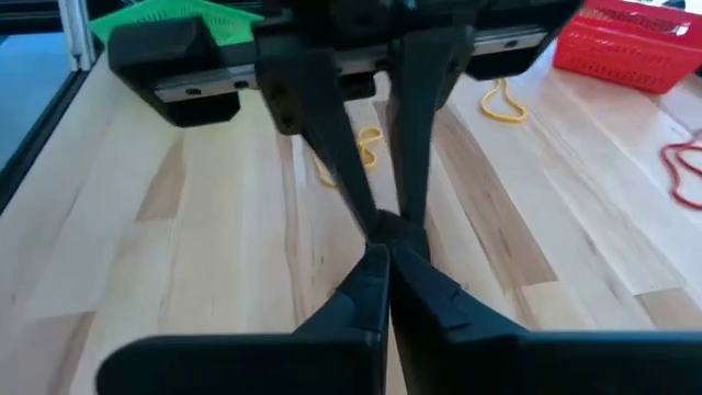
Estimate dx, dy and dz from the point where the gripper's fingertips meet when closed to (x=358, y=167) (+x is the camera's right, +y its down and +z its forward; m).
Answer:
(-0.010, -0.030, 0.025)

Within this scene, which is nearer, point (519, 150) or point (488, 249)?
point (488, 249)

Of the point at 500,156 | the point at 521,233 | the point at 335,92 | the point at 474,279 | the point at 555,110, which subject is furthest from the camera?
the point at 555,110

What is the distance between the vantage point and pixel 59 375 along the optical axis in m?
0.199

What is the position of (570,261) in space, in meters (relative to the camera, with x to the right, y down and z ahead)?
(0.155, 0.046, 0.256)

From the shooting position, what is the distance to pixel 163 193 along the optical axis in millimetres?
291

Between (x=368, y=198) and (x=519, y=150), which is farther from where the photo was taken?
(x=519, y=150)

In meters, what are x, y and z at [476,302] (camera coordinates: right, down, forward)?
(0.023, 0.020, 0.068)

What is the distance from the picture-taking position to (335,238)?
0.265 m

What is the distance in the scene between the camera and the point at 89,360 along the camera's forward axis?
8.07 inches

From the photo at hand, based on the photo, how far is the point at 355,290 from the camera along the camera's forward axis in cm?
7.2

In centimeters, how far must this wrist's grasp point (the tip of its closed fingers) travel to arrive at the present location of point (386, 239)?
2.2

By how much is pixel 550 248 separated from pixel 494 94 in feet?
0.669

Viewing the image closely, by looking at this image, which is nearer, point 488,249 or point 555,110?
point 488,249

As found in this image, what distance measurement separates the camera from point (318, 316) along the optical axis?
6.2 centimetres

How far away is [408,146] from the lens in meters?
0.136

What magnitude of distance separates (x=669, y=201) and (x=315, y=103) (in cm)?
32.6

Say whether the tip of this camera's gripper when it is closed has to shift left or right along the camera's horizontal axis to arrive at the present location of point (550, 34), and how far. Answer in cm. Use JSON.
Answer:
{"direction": "right", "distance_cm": 7.3}

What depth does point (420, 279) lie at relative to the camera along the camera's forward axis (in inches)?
3.07

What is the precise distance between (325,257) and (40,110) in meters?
0.347

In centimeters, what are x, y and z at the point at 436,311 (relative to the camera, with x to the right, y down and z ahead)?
(1.4, 2.0, 6.4)

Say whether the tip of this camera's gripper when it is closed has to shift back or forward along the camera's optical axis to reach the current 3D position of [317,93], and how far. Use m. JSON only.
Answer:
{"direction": "forward", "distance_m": 0.022}

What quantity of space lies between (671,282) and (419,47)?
0.841 feet

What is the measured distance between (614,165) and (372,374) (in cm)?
37.7

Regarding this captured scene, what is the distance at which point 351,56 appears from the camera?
14.8cm

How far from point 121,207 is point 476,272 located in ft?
0.906

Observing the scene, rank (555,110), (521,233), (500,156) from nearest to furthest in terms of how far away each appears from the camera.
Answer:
(521,233)
(500,156)
(555,110)
